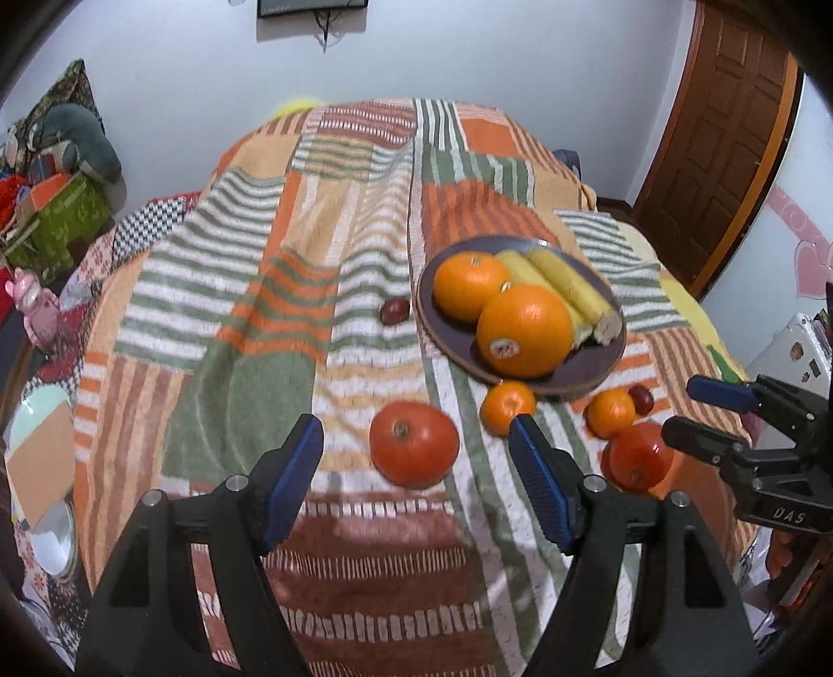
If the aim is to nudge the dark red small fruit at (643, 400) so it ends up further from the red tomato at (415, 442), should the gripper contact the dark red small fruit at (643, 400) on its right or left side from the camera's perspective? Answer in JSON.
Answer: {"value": "left"}
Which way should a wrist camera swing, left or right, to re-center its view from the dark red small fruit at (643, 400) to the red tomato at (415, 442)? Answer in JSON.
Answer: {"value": "left"}
